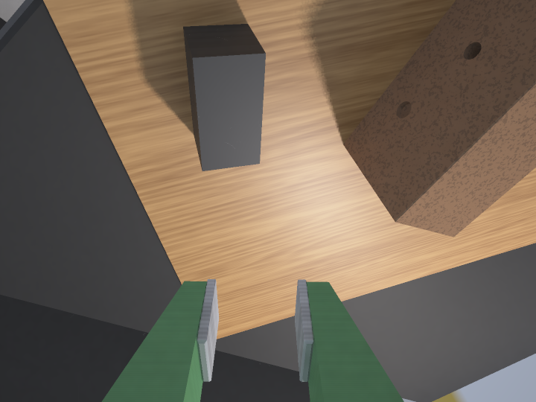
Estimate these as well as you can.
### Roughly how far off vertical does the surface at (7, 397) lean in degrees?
About 0 degrees.

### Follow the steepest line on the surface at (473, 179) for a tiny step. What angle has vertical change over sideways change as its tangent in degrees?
About 0 degrees.

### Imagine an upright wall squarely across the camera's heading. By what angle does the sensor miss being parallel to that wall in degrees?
About 42 degrees.

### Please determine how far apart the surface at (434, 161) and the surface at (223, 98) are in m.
About 0.09 m.

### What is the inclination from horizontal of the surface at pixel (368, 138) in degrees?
About 90 degrees.

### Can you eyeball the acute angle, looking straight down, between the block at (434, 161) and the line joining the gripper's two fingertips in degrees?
About 60 degrees.

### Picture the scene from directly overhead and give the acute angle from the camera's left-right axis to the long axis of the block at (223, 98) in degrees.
About 87 degrees.

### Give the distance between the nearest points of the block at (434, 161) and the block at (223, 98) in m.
About 0.06 m.

